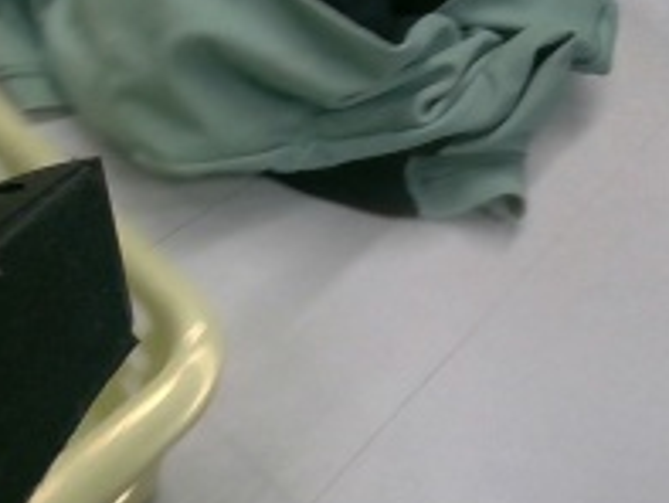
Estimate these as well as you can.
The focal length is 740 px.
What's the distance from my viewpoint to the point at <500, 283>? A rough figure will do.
0.26 m
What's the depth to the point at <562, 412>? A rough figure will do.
0.23 m
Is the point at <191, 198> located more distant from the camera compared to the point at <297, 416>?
yes
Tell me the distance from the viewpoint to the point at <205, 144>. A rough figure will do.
0.23 m
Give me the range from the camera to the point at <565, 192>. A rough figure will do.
0.29 m
